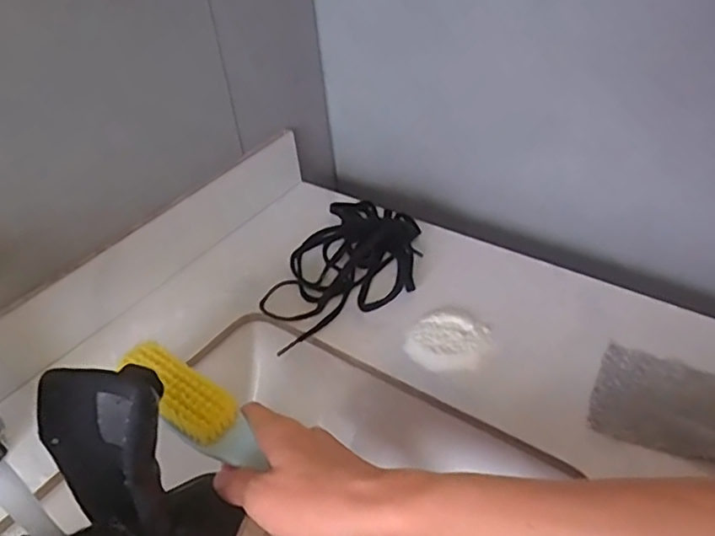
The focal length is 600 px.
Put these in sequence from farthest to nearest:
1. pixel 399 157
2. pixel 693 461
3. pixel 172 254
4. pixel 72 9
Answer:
1. pixel 399 157
2. pixel 172 254
3. pixel 72 9
4. pixel 693 461

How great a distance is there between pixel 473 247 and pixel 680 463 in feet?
0.816

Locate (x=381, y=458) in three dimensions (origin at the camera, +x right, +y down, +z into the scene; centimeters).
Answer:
(1.9, 15.0, 47.4)

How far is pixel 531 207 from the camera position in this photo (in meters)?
0.649

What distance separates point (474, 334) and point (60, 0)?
0.405m

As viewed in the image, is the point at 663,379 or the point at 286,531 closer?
the point at 286,531

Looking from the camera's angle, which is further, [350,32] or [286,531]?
[350,32]

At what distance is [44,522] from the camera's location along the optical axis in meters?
0.310

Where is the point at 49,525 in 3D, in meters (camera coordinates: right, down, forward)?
(-0.159, 0.133, 0.312)

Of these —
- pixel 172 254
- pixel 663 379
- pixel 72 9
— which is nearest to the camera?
pixel 663 379

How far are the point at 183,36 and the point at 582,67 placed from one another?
0.335 meters

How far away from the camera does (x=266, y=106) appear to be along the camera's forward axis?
60.0 cm

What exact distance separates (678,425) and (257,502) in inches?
10.72

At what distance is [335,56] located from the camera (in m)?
0.639

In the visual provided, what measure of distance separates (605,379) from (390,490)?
199 mm

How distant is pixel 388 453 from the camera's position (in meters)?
0.472

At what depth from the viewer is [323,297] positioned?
507mm

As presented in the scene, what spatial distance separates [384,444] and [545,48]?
35.8cm

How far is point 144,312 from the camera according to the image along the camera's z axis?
0.527 metres

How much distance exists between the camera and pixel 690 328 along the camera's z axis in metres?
0.469

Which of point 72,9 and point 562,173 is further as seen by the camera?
point 562,173

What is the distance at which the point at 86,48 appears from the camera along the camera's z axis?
0.479m

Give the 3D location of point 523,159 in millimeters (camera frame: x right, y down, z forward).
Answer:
(169, -110, 613)
